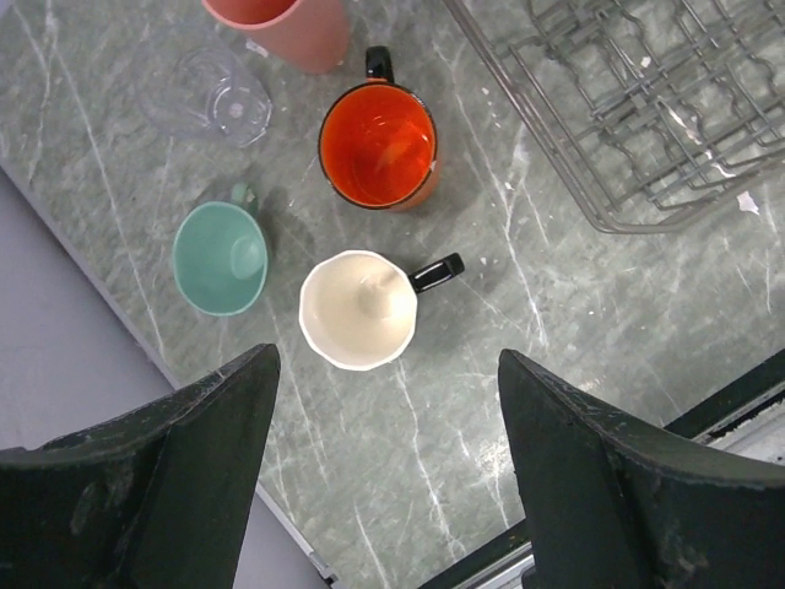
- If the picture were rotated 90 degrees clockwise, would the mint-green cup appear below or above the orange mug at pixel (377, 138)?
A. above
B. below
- A
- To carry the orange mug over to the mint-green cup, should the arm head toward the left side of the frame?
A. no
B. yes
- B
